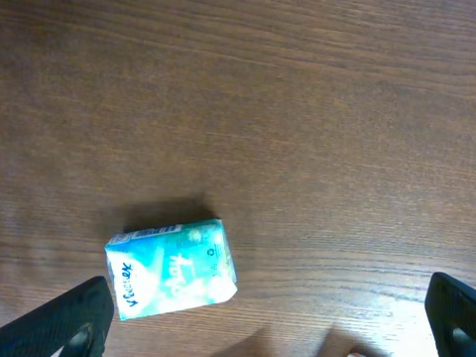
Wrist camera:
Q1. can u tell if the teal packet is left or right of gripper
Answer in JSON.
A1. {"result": "left"}

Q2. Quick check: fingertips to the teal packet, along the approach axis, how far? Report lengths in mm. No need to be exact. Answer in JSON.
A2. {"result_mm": 87}

